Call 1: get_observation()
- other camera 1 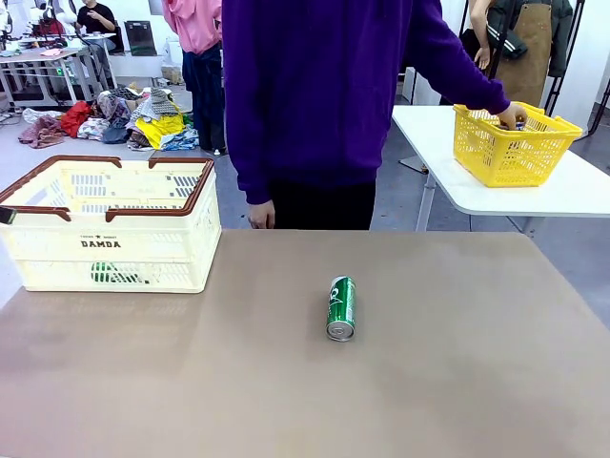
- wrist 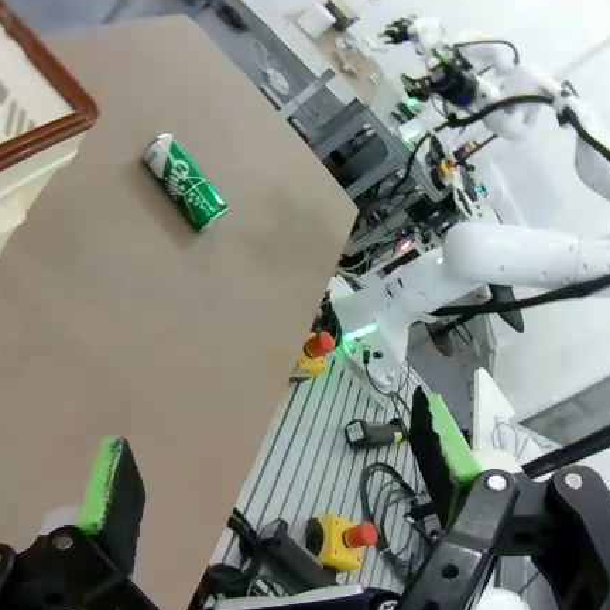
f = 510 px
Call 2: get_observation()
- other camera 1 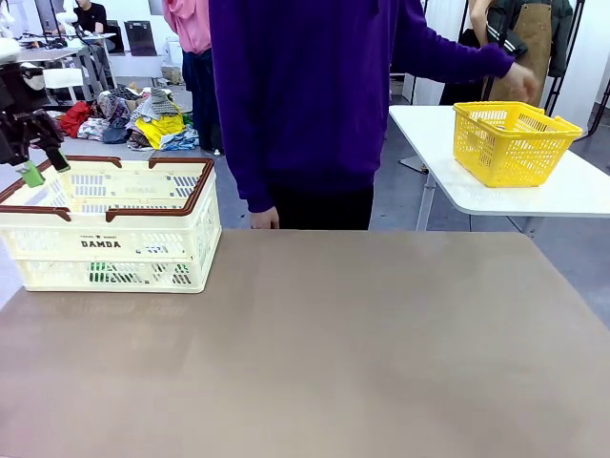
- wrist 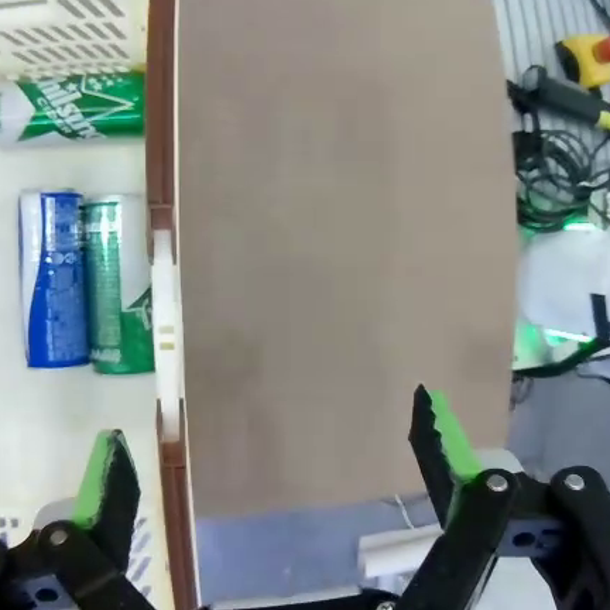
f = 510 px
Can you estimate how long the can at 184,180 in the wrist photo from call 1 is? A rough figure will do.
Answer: 0.13m.
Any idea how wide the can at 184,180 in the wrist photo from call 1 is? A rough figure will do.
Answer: 0.05m.
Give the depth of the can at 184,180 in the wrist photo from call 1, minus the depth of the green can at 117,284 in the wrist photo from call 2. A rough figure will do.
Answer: 0.29m.
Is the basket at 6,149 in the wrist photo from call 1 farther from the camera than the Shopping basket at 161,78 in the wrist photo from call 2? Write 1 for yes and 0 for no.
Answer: 1
